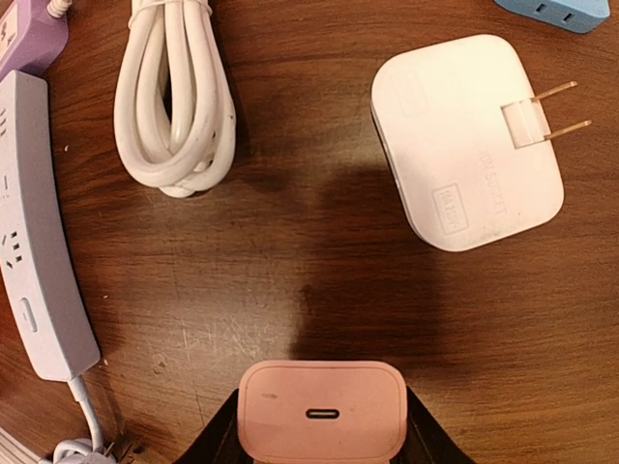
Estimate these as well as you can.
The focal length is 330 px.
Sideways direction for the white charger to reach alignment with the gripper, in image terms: left.
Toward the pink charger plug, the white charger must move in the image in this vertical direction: down.
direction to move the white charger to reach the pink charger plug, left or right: left
